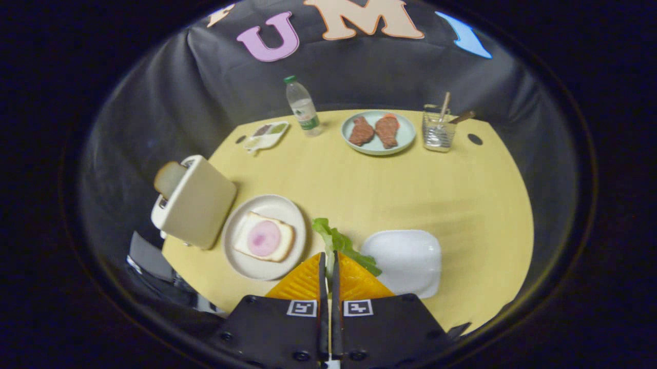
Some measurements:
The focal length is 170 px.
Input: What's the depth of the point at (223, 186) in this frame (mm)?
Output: Estimated at 377 millimetres.
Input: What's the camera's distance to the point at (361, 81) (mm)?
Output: Close to 512 millimetres.
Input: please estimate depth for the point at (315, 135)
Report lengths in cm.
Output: Approximately 50.5 centimetres.
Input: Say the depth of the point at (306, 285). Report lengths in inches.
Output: The depth is 3.6 inches.
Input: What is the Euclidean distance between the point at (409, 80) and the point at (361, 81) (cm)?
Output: Around 19.0 centimetres.
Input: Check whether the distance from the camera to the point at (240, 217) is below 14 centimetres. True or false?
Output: False.
